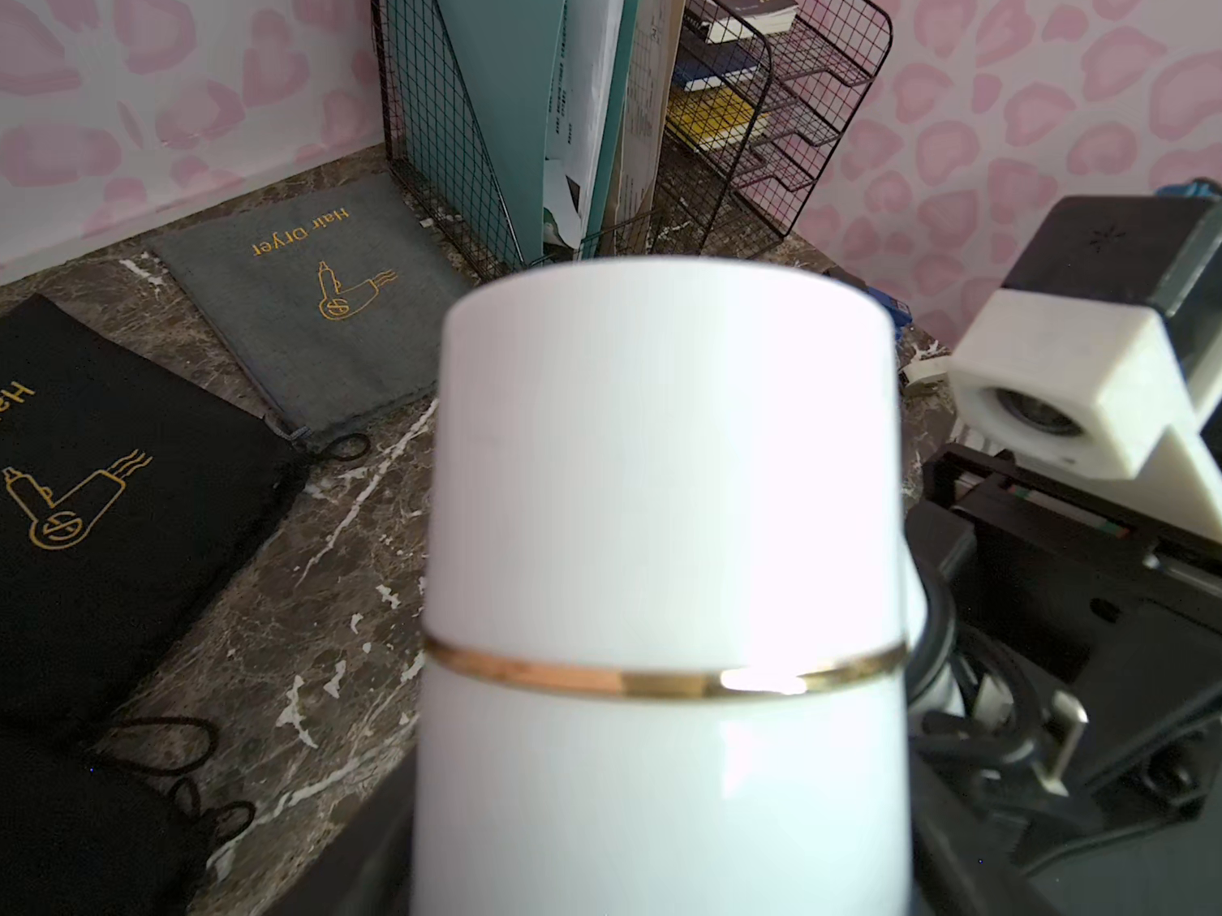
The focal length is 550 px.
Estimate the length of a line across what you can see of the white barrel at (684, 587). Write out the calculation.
Actual size ≈ 5.9 cm
Edges: (426, 587), (902, 587)
Size in pixels = 902 - 426 = 476 px
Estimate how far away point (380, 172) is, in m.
0.57
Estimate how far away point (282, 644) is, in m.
0.35
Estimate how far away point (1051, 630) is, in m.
0.15
